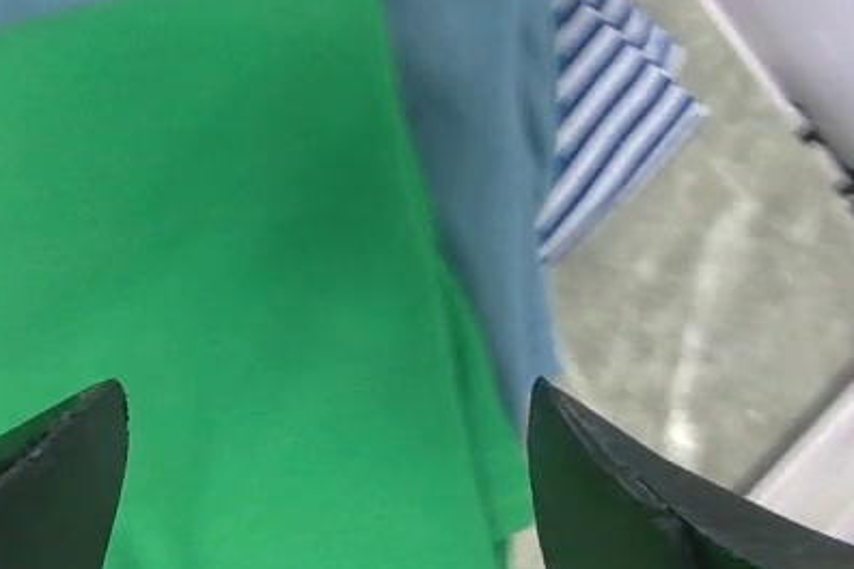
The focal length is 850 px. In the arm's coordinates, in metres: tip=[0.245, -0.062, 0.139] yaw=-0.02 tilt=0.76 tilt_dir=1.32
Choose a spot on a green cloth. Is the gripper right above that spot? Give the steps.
Green cloth: at (160, 192)
Where the gripper would land: (283, 345)
Gap right in the picture ≈ -0.029 m
Gap up in the picture ≈ 0.037 m
Picture right, in the arm's axes = (cos(yaw), sin(yaw)) = (cos(-0.02), sin(-0.02)) = (1.000, -0.020)
Picture up, in the arm's axes = (-sin(yaw), cos(yaw)) = (0.020, 1.000)
Move = gap right × picture right + gap up × picture up = -0.029 × (1.000, -0.020) + 0.037 × (0.020, 1.000) = (-0.028, 0.038) m
Goal = tip + move = (0.245, -0.062) + (-0.028, 0.038) = (0.217, -0.024) m
Distance to move = √((-0.028)² + 0.038²) = 0.047 m
Lined up (within 0.02 m)? 0.047 ≥ 0.02, so no
